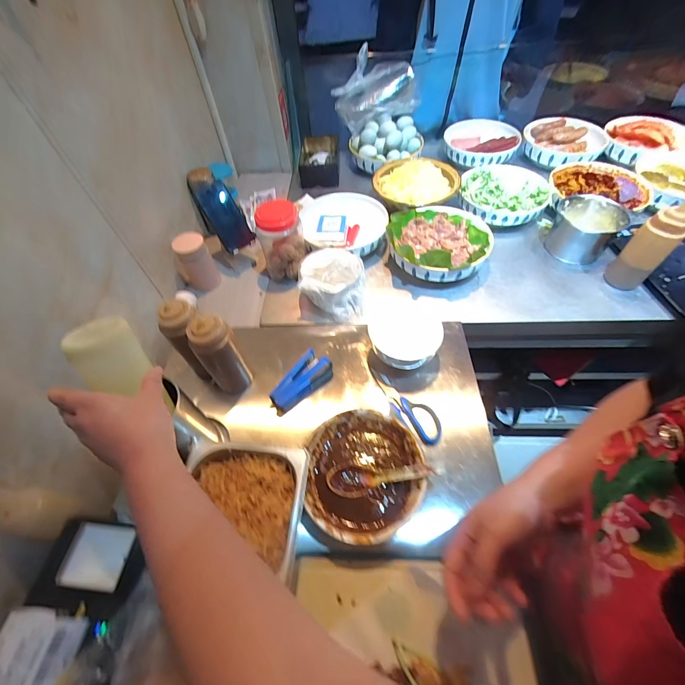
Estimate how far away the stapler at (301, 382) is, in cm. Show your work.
Opposite edges: (329, 359), (277, 412)
Physical span ≈ 13.6 cm
Span in the image = √((329 - 277)² + (412 - 359)²) = 74 px
Focal length ≈ 330 px
Distance = focal length · physical span / span in the image = 330 · 13.6 / 74 = 60.6 cm
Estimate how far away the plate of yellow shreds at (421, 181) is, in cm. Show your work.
Opposite edges: (373, 189), (460, 176)
Physical span ≈ 23.6 cm
Span in the image = √((460 - 373)² + (189 - 176)²) = 88 px
Distance = focal length · physical span / span in the image = 330 · 23.6 / 88 = 88.5 cm
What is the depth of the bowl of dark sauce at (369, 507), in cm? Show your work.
Opposite edges: (365, 409), (365, 546)
Physical span ≈ 19.8 cm
Span in the image = 546 - 409 = 137 px
Distance = focal length · physical span / span in the image = 330 · 19.8 / 137 = 47.7 cm
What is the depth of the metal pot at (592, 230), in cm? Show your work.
Opposite edges: (549, 229), (625, 229)
Physical span ≈ 17.8 cm
Span in the image = 625 - 549 = 76 px
Distance = focal length · physical span / span in the image = 330 · 17.8 / 76 = 77.3 cm
